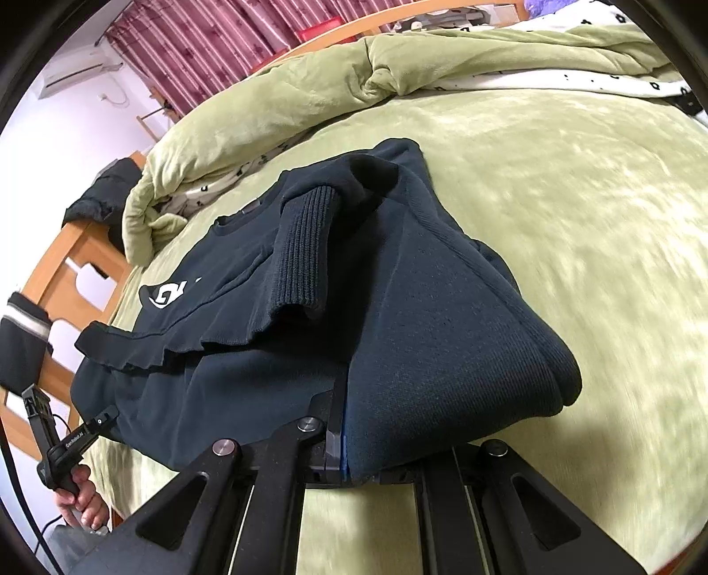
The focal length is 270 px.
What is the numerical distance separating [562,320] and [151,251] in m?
1.01

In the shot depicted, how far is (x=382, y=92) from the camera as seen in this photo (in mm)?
474

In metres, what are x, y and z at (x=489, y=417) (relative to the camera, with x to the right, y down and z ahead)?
(0.036, 0.032, 0.064)

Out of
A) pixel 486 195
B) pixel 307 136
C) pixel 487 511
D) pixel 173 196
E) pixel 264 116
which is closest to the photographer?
pixel 487 511

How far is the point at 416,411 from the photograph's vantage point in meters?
0.07

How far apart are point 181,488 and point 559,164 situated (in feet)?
1.05

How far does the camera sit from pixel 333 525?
0.381 ft

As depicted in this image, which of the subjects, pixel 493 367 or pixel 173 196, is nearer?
pixel 493 367

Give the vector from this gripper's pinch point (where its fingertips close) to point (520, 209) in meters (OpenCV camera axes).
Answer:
(0.122, -0.107, 0.046)

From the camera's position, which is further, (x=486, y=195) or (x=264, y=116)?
(x=264, y=116)

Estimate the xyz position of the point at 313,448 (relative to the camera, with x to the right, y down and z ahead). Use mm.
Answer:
(-14, 43, 72)

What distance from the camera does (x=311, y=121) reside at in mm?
501

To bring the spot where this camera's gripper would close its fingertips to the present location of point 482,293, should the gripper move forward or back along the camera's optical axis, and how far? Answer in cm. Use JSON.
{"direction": "back", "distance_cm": 4.5}

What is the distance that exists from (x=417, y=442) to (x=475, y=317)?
4.1cm

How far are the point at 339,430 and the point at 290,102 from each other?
2.078 feet

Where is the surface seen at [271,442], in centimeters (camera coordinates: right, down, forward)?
(-2.5, 4.1, 6.8)

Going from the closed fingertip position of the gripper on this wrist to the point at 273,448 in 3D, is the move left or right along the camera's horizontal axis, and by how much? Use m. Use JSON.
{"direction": "left", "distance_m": 0.025}

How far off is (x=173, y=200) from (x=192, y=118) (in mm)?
288

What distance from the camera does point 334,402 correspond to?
0.284ft

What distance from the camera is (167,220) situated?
2.168ft

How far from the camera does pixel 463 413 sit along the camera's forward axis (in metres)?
0.07

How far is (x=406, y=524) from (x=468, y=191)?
9.70 inches

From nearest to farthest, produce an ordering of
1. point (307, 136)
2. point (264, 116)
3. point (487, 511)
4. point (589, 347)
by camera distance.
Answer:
point (487, 511) → point (589, 347) → point (264, 116) → point (307, 136)

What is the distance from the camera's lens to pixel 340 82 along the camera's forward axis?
0.45 metres

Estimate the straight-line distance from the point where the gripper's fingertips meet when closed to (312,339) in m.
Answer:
0.03

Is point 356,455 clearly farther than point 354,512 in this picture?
No

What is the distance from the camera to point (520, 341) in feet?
0.22
